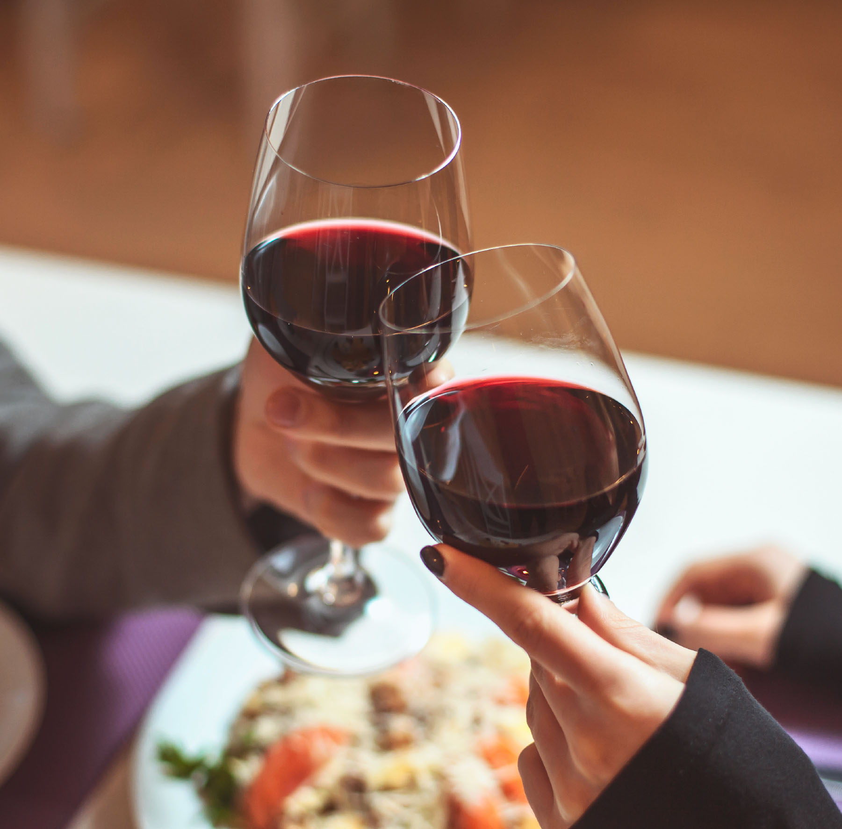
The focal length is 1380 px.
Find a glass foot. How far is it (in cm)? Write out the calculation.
Pixel: (334, 622)
Endpoints: (240, 596), (432, 620)
Size in the image = √((432 − 240)² + (620 − 596)²) = 193 px
Real size ≈ 7.8 cm
Depth = focal length × real size ÷ size in the image = 1380 × 7.8 ÷ 193 = 55.8 cm
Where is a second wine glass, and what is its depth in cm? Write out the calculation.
Pixel: (321, 328)
Endpoints: (329, 669), (355, 75)
Size in the image = √((355 − 329)² + (669 − 75)²) = 595 px
Real size ≈ 18.9 cm
Depth = focal length × real size ÷ size in the image = 1380 × 18.9 ÷ 595 = 43.8 cm
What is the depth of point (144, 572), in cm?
60.6
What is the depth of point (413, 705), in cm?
59.8
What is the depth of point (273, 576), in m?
0.571
